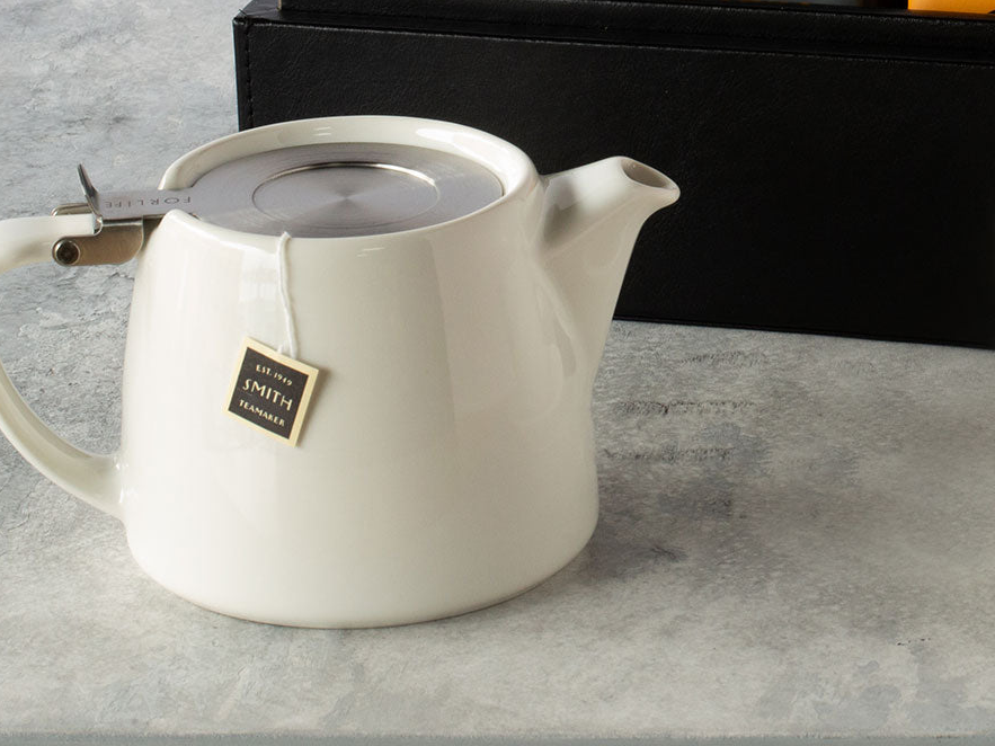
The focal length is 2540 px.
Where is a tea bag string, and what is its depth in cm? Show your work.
Position in the image: (286, 298)
Edge pixels: (282, 232), (291, 357)
Span in pixels = sqrt((291 - 282)**2 + (357 - 232)**2) = 125 px
True span ~ 3.0 cm
Depth = focal length * true span / span in pixels = 2540 * 3.0 / 125 = 61.0 cm
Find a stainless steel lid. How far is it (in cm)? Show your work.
Position in the image: (341, 191)
Edge pixels: (193, 195), (499, 184)
Span in pixels = sqrt((499 - 193)**2 + (195 - 184)**2) = 306 px
True span ~ 7.8 cm
Depth = focal length * true span / span in pixels = 2540 * 7.8 / 306 = 64.7 cm
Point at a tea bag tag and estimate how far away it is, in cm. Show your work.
Position in the image: (272, 391)
Edge pixels: (245, 339), (298, 442)
Span in pixels = sqrt((298 - 245)**2 + (442 - 339)**2) = 116 px
True span ~ 2.8 cm
Depth = focal length * true span / span in pixels = 2540 * 2.8 / 116 = 61.3 cm
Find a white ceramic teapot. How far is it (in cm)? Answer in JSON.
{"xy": [344, 364], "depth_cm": 61.4}
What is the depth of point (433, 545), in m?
0.63
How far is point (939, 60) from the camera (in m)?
0.75
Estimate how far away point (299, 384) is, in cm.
61.2
